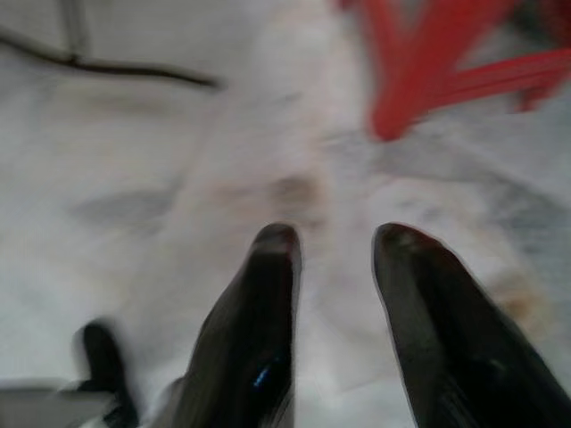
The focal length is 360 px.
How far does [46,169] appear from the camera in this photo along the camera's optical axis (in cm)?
75.2

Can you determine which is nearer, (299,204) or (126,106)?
(299,204)

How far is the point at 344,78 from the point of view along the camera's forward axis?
0.754m

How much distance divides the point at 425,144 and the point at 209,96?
45.8 cm

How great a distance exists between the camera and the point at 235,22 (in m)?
0.787

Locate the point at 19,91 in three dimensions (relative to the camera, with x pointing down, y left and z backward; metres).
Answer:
(-0.261, 0.585, -0.786)

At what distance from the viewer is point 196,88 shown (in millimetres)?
767

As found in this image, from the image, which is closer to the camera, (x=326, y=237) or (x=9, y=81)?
(x=326, y=237)

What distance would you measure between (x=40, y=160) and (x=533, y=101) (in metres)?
1.047

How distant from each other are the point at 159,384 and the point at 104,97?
593 millimetres

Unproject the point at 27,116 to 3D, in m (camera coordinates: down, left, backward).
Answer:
(-0.204, 0.561, -0.777)

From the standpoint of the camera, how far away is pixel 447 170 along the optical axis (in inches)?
28.67

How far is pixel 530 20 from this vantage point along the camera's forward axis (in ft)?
2.598

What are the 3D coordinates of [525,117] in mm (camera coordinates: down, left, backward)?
(-201, -513, -773)

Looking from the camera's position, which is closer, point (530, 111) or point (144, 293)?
point (144, 293)

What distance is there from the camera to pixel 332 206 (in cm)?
68.7

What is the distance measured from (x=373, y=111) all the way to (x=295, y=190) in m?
0.207

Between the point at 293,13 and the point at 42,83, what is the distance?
570 mm

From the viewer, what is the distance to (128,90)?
775mm

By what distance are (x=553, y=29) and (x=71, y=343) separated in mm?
1119

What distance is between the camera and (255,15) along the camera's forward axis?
787 mm
